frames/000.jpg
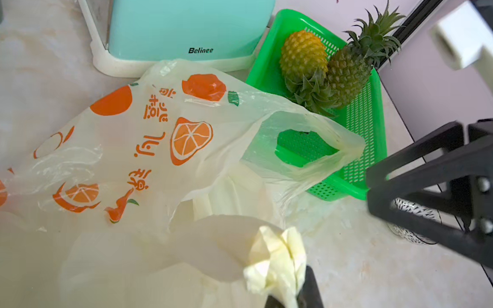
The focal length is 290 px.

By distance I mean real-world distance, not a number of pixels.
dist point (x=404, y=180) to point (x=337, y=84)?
464 mm
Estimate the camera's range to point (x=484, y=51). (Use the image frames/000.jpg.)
139 mm
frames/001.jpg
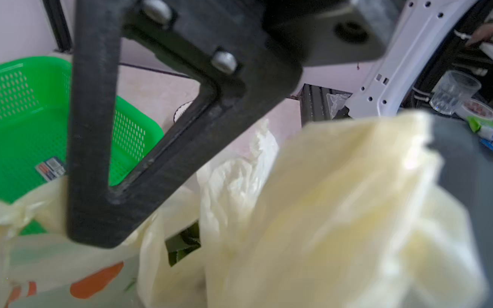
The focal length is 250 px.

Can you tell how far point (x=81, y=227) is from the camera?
70 mm
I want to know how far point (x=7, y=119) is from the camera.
460 mm
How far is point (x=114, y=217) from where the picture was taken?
74 mm
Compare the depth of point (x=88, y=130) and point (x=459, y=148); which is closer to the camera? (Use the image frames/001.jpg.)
Point (x=88, y=130)
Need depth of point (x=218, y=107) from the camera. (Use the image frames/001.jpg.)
74 mm
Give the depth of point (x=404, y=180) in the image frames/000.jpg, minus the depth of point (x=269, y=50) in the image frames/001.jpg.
94 mm
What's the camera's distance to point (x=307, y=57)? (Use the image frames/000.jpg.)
543 mm
